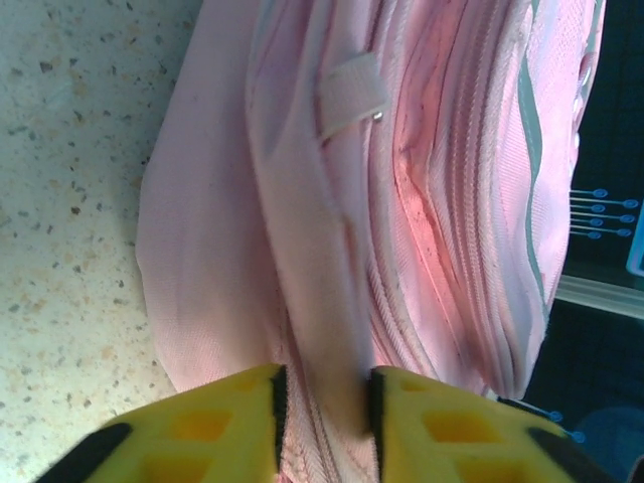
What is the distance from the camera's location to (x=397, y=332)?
0.098m

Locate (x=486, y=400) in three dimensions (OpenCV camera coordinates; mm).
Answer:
(30, 29, 71)

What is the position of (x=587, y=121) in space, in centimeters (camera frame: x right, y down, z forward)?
(34.3, -15.5, 50.1)

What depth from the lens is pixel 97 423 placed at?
12.9 cm

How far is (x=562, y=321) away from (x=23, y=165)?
904mm

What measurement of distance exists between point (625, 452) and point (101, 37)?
0.868 meters

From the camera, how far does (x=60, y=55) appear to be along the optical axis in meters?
0.103

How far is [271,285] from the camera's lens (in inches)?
3.99

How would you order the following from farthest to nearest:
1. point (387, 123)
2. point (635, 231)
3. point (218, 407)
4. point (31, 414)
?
point (635, 231), point (31, 414), point (387, 123), point (218, 407)

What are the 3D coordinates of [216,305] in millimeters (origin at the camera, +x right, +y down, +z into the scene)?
(-29, 18, 109)

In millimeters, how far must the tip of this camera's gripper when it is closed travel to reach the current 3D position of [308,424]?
11

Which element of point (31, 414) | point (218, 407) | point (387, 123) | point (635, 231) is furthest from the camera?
point (635, 231)

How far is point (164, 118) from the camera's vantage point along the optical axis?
5.04 inches

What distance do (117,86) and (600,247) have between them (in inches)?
31.28

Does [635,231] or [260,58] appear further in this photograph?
[635,231]

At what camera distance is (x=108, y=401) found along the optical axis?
13.1 centimetres

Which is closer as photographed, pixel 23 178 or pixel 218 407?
pixel 218 407

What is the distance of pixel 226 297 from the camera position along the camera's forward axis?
0.107 m

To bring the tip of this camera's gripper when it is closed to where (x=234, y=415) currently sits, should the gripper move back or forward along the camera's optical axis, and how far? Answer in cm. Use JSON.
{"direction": "back", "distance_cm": 2.5}

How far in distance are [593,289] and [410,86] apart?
0.848 metres

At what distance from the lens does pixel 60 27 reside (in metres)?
0.102

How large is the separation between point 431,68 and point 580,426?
2.636 ft

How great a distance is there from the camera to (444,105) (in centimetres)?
10.2

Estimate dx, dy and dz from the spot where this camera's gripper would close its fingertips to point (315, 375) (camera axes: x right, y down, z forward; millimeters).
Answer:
(-3, -4, -4)

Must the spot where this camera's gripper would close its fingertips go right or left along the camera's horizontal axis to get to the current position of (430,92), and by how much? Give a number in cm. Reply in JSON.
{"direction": "right", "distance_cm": 2.8}

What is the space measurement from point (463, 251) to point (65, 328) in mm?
118

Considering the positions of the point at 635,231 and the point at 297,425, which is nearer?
the point at 297,425
